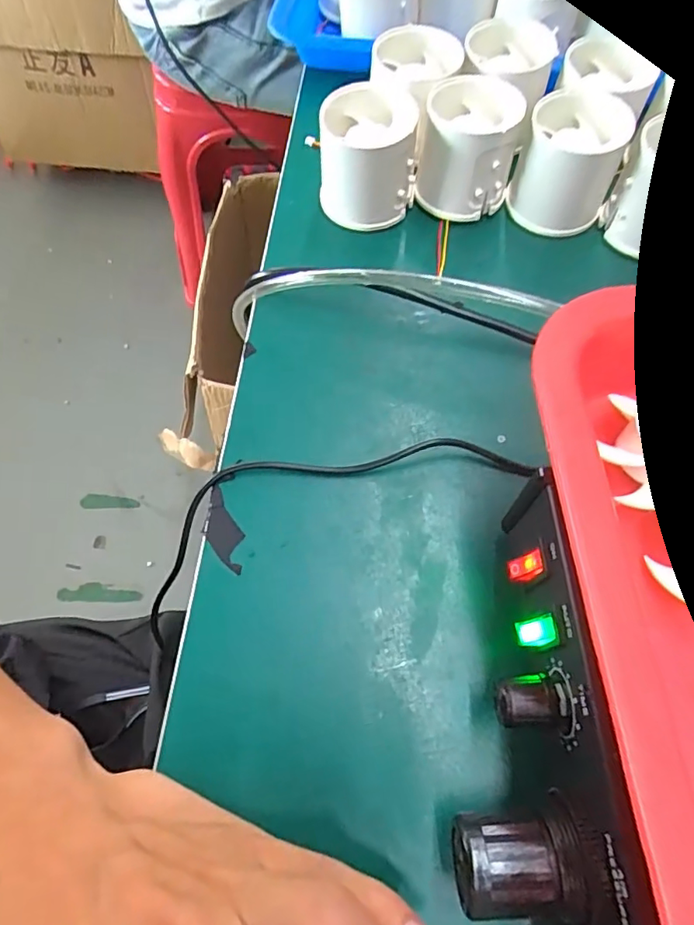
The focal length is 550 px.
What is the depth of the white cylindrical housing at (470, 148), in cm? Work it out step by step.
Edge pixels: (480, 75), (459, 222)
Actual size ≈ 8.5 cm
Size in the image = sqrt((480 - 459)^2 + (222 - 75)^2) = 148 px
Depth = focal length * actual size / size in the image = 550 * 8.5 / 148 = 31.6 cm
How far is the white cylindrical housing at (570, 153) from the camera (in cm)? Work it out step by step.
Edge pixels: (594, 89), (544, 236)
Actual size ≈ 8.8 cm
Size in the image = sqrt((594 - 544)^2 + (236 - 89)^2) = 155 px
Depth = focal length * actual size / size in the image = 550 * 8.8 / 155 = 31.2 cm
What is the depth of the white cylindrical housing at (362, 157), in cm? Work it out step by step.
Edge pixels: (368, 81), (368, 232)
Actual size ≈ 8.6 cm
Size in the image = 232 - 81 = 151 px
Depth = focal length * actual size / size in the image = 550 * 8.6 / 151 = 31.3 cm
